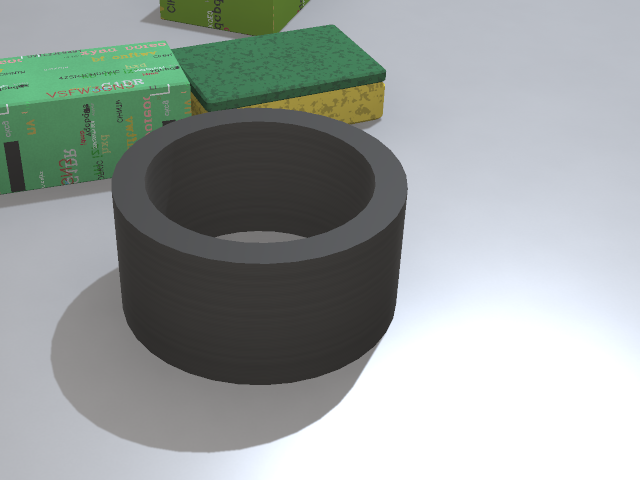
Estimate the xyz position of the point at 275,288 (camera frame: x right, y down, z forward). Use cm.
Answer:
(-1.3, 1.4, 30.4)

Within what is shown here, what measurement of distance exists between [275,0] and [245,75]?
100 mm

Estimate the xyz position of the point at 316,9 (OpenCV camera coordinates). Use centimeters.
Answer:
(-0.2, -13.1, 58.0)

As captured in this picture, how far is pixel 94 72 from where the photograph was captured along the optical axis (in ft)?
1.362

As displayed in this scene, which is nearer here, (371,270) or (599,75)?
(371,270)

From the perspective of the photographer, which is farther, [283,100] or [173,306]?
[283,100]

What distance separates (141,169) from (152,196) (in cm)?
1.4

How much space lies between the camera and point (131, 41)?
1.756ft

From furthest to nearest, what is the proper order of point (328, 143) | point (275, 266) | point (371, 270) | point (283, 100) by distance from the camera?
1. point (283, 100)
2. point (328, 143)
3. point (371, 270)
4. point (275, 266)

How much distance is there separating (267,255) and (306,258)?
0.012 m

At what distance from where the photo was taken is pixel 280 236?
394 mm

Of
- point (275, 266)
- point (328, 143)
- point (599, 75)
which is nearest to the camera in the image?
point (275, 266)

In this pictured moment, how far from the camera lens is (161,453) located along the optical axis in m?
0.301

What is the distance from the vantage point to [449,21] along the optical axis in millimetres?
572

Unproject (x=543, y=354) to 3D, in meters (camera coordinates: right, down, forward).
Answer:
(0.075, 0.038, 0.343)

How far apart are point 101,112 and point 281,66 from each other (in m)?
0.092

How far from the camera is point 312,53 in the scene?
1.546 ft

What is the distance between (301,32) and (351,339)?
0.683 ft

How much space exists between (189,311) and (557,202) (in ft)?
0.587

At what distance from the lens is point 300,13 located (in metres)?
0.574

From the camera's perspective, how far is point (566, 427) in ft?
1.035

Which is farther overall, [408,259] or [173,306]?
[408,259]

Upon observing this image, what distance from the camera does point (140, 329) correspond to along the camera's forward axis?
33.7cm
